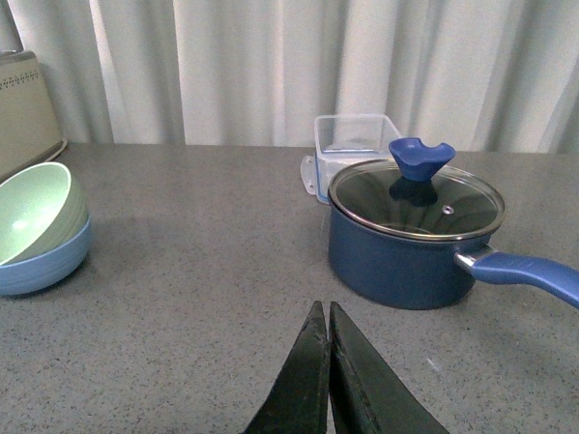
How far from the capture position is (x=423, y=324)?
0.350 metres

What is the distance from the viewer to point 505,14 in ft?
2.047

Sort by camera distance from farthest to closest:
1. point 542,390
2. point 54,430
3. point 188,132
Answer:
point 188,132
point 542,390
point 54,430

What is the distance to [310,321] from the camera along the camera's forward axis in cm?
8.9

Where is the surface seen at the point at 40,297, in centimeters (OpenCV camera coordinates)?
(-25.1, 8.1, 37.9)

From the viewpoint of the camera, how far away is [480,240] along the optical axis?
0.327 meters

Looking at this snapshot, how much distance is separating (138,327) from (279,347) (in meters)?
0.131

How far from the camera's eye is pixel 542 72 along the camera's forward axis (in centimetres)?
69.3

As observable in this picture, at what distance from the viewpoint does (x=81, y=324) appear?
348mm

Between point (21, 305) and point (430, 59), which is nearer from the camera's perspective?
point (21, 305)

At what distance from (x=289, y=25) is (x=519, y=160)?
47.7 cm

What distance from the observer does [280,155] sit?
723mm

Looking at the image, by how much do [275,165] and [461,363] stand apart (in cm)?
45.5

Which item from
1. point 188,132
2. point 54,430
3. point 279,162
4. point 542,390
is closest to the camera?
point 54,430

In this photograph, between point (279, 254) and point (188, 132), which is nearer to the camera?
point (279, 254)

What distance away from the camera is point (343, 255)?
382 millimetres

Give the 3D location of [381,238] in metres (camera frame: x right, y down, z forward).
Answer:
(0.079, 0.018, 0.332)

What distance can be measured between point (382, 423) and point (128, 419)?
10.60 inches

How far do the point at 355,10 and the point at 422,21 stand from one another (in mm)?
124

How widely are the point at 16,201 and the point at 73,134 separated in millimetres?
415

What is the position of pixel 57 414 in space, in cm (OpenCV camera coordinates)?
(-16.8, 14.3, 27.1)

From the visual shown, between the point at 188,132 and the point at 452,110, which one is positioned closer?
the point at 452,110

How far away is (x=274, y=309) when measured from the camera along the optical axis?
36.6cm
